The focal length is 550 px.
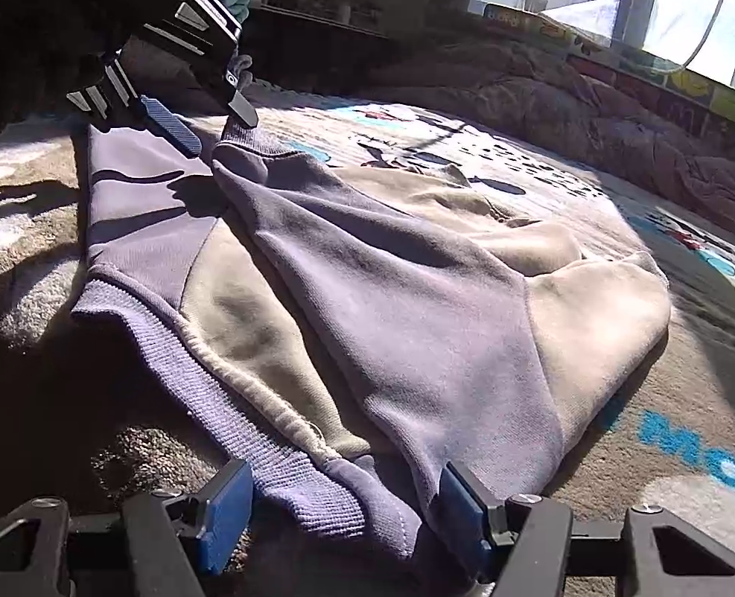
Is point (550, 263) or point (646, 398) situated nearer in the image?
point (646, 398)

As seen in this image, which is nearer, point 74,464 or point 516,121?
point 74,464

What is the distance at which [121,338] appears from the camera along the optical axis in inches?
7.37

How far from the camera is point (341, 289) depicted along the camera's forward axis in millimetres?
242

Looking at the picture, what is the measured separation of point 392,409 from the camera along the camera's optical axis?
0.598ft

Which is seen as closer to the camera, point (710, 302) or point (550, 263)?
point (550, 263)

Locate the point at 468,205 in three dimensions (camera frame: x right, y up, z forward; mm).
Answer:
(81, 75, 438)

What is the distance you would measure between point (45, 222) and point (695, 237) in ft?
3.173

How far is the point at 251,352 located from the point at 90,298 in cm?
6.6

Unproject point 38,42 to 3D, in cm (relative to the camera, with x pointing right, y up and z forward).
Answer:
(-13.7, 11.2, 18.7)

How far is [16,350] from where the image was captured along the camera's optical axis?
0.184m

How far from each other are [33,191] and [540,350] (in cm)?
29.6

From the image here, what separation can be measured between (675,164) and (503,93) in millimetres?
539

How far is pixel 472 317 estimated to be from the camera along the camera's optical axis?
9.48 inches

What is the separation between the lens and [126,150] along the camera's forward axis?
373mm

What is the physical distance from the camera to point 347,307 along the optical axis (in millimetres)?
228

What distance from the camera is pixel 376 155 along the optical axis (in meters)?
0.608

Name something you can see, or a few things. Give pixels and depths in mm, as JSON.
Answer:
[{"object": "hem", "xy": [278, 463], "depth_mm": 161}]
